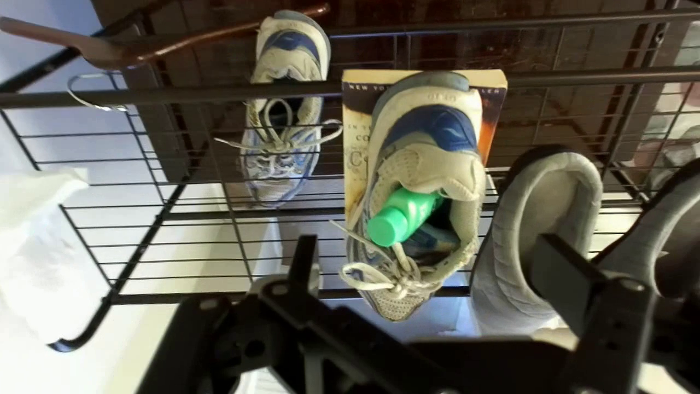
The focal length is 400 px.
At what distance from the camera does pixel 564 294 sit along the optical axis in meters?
0.136

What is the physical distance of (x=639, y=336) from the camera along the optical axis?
0.087 meters

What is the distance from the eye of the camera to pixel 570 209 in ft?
1.341

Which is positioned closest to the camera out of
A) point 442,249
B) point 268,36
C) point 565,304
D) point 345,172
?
point 565,304

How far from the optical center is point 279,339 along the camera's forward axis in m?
0.115

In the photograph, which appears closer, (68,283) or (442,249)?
(442,249)

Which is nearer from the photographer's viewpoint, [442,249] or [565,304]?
[565,304]

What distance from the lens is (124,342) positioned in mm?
1104

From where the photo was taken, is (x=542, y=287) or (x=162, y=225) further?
(x=162, y=225)

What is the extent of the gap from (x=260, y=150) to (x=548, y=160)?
32.7 cm

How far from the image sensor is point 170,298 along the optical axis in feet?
1.871

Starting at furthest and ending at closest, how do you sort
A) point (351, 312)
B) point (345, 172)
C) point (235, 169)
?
point (235, 169)
point (345, 172)
point (351, 312)

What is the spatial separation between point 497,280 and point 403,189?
0.221 m

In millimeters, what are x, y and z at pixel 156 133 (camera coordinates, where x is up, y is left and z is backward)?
(118, 350, -714)

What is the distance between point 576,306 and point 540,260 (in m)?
0.026

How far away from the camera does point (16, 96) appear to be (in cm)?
37.4

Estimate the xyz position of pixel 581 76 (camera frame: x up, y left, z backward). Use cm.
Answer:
(10.6, -19.7, -34.6)

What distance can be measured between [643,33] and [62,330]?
88.9 centimetres

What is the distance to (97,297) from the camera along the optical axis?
512mm

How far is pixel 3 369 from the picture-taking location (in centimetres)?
75.2

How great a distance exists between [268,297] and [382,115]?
0.226 metres

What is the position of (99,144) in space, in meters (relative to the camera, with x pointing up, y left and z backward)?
(0.117, 0.536, -0.849)

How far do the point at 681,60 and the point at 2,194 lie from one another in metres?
0.906
